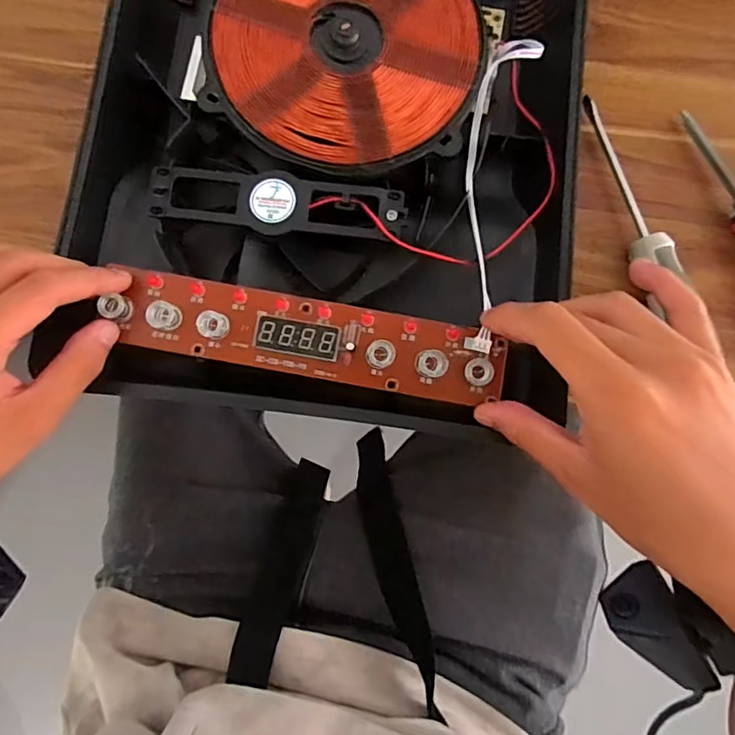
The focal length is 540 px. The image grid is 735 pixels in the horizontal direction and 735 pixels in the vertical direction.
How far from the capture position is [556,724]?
1.450 feet

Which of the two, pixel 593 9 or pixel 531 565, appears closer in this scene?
pixel 593 9

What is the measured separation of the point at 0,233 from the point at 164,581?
298 millimetres

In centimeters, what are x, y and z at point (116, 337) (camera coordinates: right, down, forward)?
(-12.6, -1.6, 26.6)

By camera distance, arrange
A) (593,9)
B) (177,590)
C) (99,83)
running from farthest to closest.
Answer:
(177,590), (593,9), (99,83)

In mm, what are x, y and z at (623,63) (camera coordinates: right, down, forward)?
(170, -204, 353)

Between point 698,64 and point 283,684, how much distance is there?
51.2 cm

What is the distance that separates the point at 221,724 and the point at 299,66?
37.9cm

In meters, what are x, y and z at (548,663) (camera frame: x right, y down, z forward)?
(0.140, 0.227, 0.450)

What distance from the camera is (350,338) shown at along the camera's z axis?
27.4 cm

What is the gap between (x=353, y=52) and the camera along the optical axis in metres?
0.292

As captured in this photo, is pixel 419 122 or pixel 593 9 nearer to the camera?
pixel 419 122

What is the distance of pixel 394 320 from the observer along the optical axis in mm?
276

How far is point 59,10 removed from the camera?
1.145ft

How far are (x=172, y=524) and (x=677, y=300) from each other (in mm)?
419

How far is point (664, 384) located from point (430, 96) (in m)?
0.199

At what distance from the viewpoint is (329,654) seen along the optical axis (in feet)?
1.377

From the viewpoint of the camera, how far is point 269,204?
0.948ft

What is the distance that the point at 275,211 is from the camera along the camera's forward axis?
28.9 centimetres

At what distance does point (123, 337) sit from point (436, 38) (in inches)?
9.42

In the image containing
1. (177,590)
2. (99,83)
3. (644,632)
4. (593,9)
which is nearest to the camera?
(644,632)

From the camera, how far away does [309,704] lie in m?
0.340
